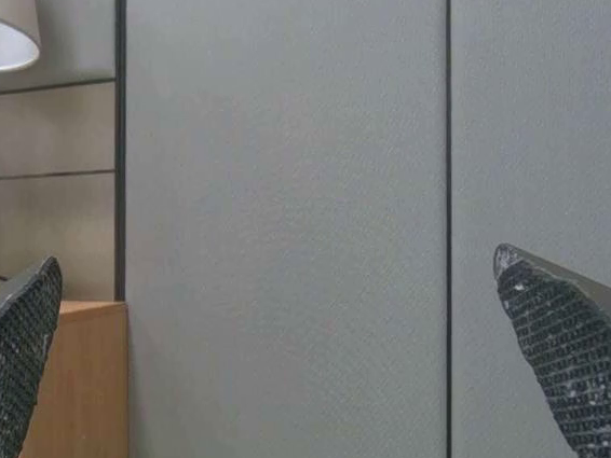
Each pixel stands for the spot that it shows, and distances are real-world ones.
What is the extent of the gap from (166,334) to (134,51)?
1.147ft

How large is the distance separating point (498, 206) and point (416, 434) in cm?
25.7

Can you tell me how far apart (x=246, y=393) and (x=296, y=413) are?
3.16 inches

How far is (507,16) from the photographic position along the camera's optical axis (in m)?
0.686

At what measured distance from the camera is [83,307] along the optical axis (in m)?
0.725

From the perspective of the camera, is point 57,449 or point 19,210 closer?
point 57,449

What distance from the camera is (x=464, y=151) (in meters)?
0.711

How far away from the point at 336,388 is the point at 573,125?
1.293 ft

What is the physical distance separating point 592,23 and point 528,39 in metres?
0.066

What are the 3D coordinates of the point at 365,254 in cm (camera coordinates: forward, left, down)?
(75.3, -8.1, 2.8)

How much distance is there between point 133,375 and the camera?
2.757 ft

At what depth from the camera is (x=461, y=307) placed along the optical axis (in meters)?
0.727

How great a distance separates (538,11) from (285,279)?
410 mm

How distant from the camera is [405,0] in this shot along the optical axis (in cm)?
72.4

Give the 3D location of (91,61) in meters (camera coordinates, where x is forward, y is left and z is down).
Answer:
(0.849, 0.360, -0.211)

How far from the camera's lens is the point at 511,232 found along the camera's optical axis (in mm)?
707

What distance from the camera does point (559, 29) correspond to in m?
0.673

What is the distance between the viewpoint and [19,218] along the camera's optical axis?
877 millimetres

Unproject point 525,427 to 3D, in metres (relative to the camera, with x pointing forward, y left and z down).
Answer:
(0.720, -0.283, 0.196)
